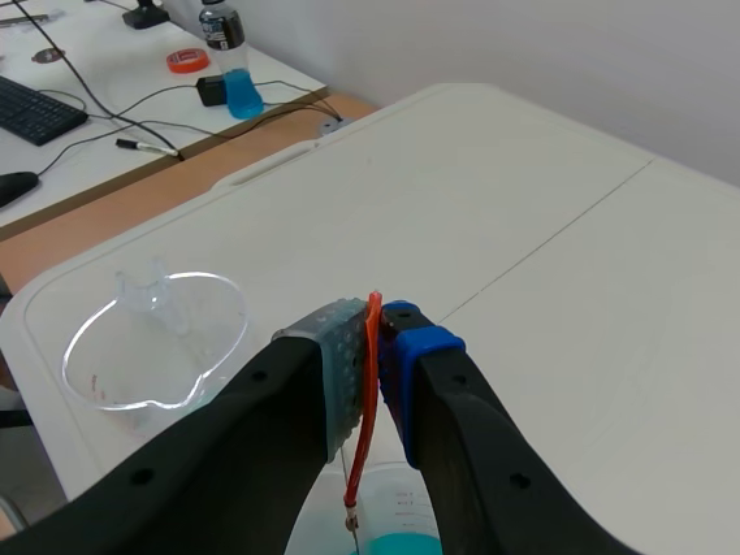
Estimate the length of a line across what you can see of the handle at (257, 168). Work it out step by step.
Physical size ~ 11.7 cm
Endpoints: (218, 187), (317, 141)
Apparent size = sqrt((317 - 218)**2 + (187 - 141)**2) = 109 px
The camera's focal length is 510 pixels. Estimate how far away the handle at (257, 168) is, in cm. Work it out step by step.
Distance = focal length * physical size / apparent size = 510 * 11.7 / 109 = 54.7 cm
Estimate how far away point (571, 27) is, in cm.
62.2
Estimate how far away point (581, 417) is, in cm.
32.6
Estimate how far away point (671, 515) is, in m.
0.284
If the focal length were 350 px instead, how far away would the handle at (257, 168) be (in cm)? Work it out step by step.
Distance = focal length * physical size / apparent size = 350 * 11.7 / 109 = 37.6 cm
